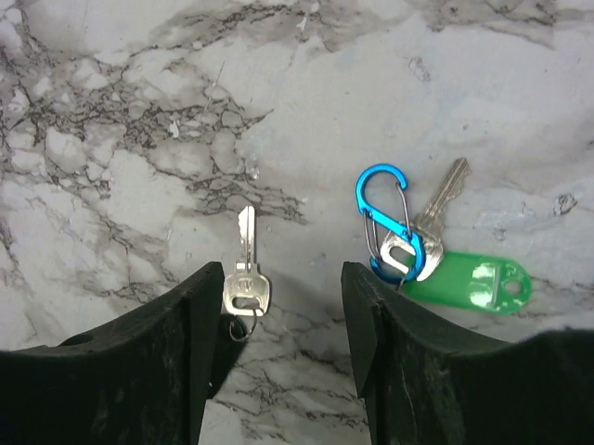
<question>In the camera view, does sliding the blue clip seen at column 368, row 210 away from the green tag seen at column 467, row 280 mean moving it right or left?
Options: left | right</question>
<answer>left</answer>
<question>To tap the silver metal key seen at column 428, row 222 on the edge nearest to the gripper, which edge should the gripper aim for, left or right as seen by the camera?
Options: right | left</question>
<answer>left</answer>
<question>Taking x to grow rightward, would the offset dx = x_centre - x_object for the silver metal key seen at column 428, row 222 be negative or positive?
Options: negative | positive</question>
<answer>negative</answer>
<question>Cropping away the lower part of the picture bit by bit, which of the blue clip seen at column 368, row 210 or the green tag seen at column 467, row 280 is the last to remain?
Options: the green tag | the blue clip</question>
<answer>the blue clip</answer>
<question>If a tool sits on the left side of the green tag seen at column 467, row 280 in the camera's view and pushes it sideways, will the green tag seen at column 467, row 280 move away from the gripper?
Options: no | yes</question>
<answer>yes</answer>
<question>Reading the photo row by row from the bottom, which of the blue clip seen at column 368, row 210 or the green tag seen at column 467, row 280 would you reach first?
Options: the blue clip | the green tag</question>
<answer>the green tag</answer>
